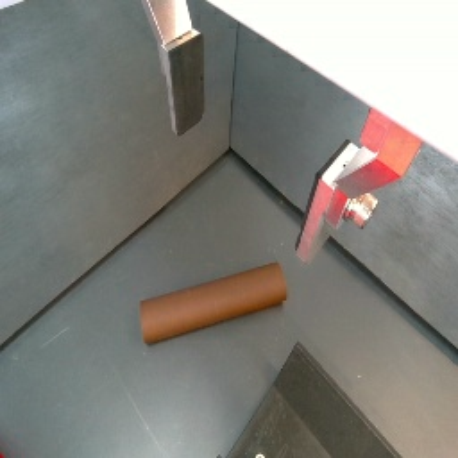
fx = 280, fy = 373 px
how long the brown rod in real life
I need it in centimetres.

14.8 cm

How far off is the brown rod from whoever took this picture (centimetres)?

28.2 cm

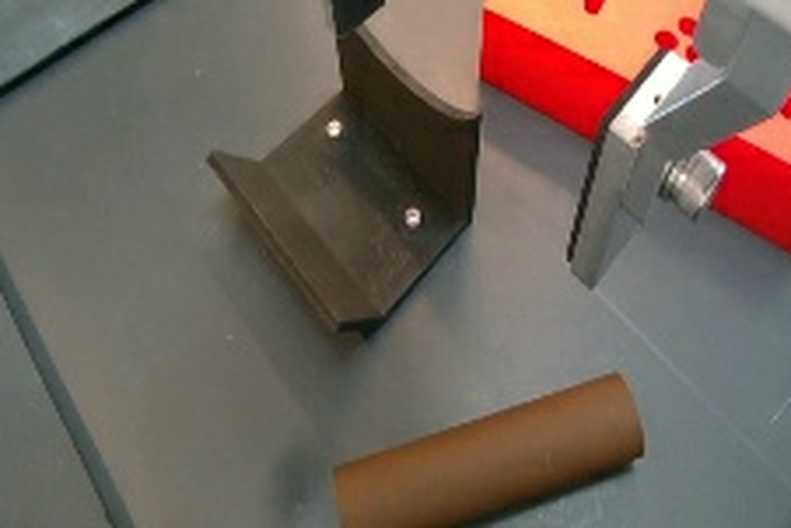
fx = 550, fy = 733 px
How far off is the brown rod from whoever took this picture (centimetres)?

25.0 cm

